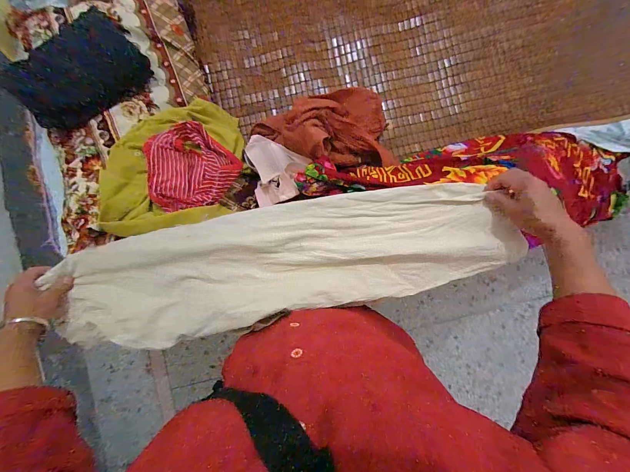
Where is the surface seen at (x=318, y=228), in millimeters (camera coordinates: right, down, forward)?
(6, -13, 465)

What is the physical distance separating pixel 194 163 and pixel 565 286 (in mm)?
706

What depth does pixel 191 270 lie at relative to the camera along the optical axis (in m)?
0.49

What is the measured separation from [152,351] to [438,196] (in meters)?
0.55

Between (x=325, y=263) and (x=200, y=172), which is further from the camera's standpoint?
(x=200, y=172)

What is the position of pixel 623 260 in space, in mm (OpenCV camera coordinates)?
(1279, 100, 1109)

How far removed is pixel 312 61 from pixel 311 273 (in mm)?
694

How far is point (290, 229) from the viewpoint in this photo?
47.5cm

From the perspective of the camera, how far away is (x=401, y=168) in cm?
62.9

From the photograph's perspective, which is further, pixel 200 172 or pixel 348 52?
pixel 348 52

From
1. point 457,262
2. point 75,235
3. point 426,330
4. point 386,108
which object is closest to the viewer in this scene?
point 457,262

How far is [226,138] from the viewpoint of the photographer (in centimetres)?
69.1

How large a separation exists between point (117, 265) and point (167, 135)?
0.30 m

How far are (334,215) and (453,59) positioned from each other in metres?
0.69

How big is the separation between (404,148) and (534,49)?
0.44 meters

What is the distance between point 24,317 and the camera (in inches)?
15.83

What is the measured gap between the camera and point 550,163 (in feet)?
1.96

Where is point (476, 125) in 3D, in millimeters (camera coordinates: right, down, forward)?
(463, -316, 768)

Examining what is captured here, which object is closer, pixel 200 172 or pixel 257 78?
pixel 200 172

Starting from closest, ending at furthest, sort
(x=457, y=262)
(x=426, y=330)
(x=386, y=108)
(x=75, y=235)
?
(x=457, y=262)
(x=75, y=235)
(x=386, y=108)
(x=426, y=330)

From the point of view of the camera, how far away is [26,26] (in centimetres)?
64.1

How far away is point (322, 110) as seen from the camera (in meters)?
0.69

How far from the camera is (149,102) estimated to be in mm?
667
